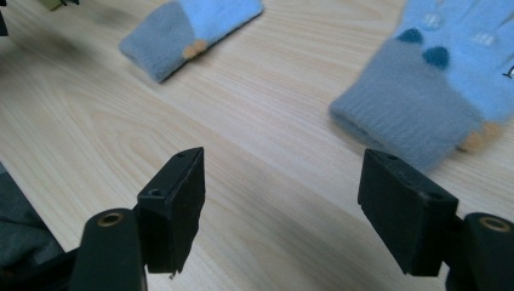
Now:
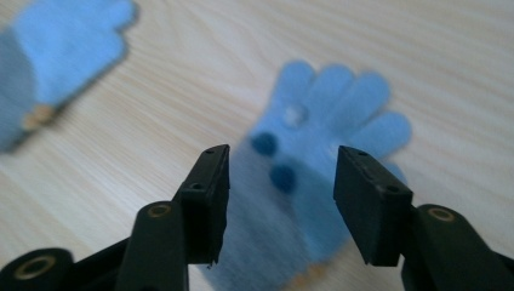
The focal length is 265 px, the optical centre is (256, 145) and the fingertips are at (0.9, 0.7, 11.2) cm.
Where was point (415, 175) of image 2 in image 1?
out of view
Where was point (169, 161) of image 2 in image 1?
[309, 74]
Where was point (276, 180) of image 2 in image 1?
[430, 58]
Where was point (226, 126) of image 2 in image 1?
[359, 46]
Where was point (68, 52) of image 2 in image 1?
[218, 10]
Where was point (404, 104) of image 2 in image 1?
out of view
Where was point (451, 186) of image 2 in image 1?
out of view
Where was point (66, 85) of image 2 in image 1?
[217, 28]
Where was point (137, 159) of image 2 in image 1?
[279, 76]
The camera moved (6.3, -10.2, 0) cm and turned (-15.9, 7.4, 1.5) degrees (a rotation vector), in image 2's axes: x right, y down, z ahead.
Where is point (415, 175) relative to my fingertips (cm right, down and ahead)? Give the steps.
Same point in image 1: out of view, so can't triangulate
Estimated depth: about 13.3 cm
Right of the camera = (x - centre x) * depth / focal length = (415 - 256) * 13.3 / 265 = 8.0 cm
Down from the camera = (y - centre y) * depth / focal length = (175 - 145) * 13.3 / 265 = 1.5 cm
Offset = (right, down, depth) - fingertips = (8.0, 1.5, 13.3) - (0.9, 0.7, 11.2) = (7.1, 0.8, 2.1) cm
Between the fingers? no
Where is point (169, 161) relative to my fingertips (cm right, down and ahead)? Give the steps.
Same point in image 1: (309, 74)
Lens distortion: small
Without the rotation = (309, 74) rotated by (15.9, -7.4, -1.5) degrees = (275, -13)
Shift in y = -13 - 161 = -174 px
Pixels from centre = -13 - 145 = -158 px
Depth = (focal length * move down - pixels from centre * move ahead) / shift = (265 * (-10.2) - (-158) * 0) / (-174) = (-2703 - 0) / (-174) = -2703 / (-174) = 15.5 cm
Right of the camera = (x - centre x) * depth / focal length = (169 - 256) * 15.5 / 265 = -5.1 cm
Down from the camera = (y - centre y) * depth / focal length = (161 - 145) * 15.5 / 265 = 0.9 cm
Offset = (right, down, depth) - fingertips = (-5.1, 0.9, 15.5) - (0.9, 0.7, 11.2) = (-6.0, 0.2, 4.3) cm
Between the fingers? no
